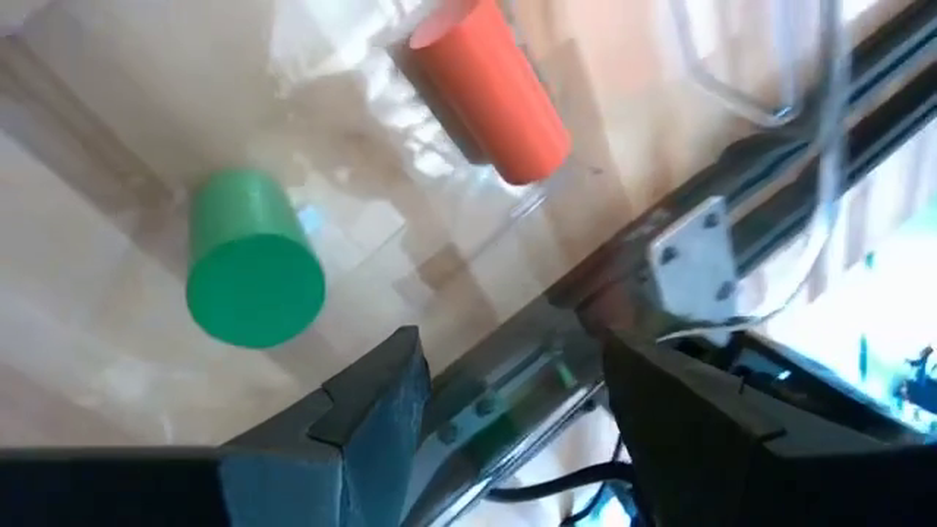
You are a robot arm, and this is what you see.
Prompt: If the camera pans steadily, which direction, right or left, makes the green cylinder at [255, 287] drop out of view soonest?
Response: right

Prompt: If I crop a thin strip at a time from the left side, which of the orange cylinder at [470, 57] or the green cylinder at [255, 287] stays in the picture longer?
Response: the orange cylinder

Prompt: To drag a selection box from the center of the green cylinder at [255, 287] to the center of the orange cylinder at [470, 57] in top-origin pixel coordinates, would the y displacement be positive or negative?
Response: negative

